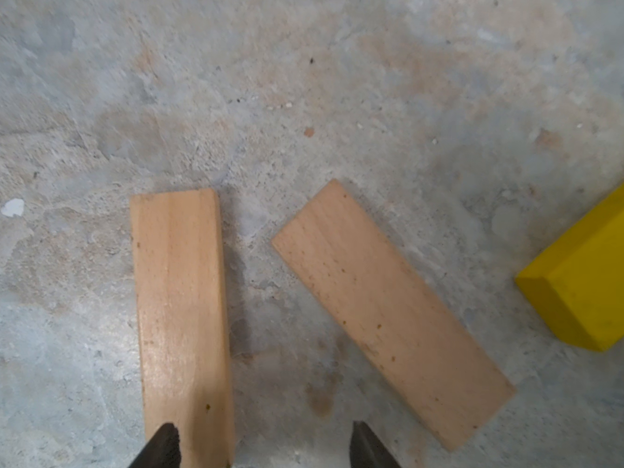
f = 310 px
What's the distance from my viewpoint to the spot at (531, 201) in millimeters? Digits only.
134
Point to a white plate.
No white plate in view.
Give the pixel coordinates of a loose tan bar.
(182, 323)
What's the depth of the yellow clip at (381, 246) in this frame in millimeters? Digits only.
No yellow clip in this image.
